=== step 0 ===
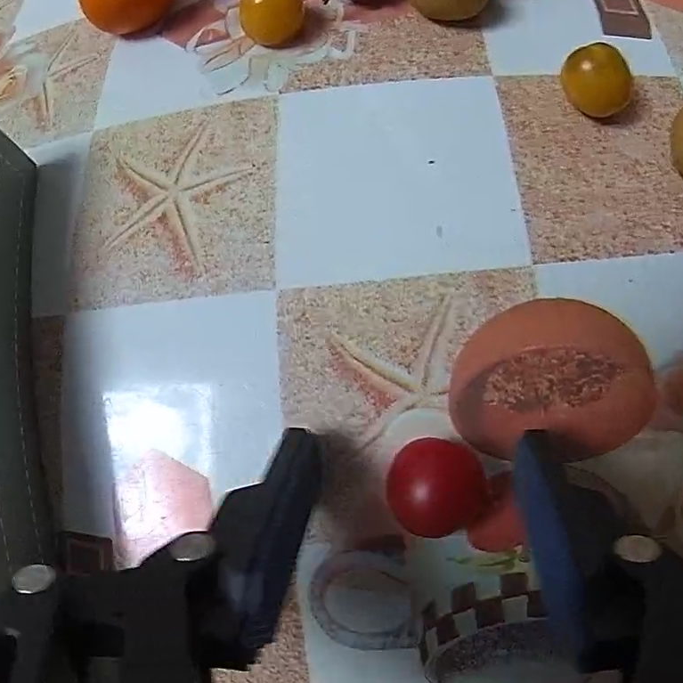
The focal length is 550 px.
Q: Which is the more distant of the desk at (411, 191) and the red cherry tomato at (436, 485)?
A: The desk
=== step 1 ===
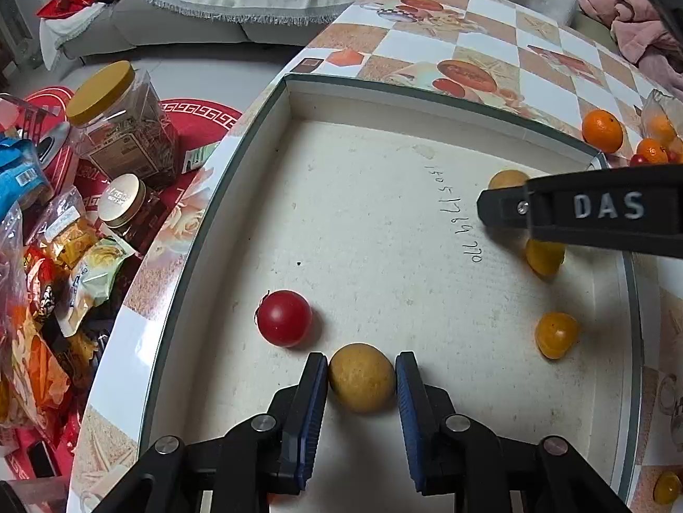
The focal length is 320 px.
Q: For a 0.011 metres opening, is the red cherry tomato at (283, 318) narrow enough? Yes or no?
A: No
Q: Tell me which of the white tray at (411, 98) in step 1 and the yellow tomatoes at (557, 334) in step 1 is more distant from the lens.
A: The white tray
